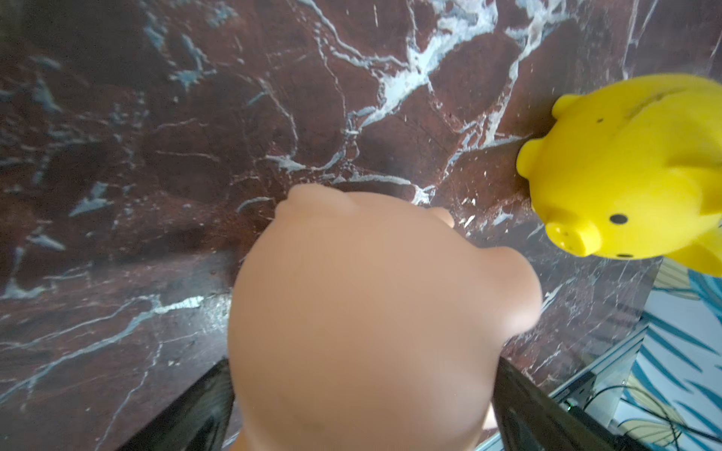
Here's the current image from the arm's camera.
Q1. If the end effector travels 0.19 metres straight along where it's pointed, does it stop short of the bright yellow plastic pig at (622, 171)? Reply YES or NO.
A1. NO

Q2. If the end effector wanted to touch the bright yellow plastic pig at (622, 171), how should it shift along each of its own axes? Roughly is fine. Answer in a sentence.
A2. The fingertips will meet the bright yellow plastic pig at (622, 171) after a gripper-frame move of 15 centimetres to the right, 5 centimetres up and 8 centimetres forward.

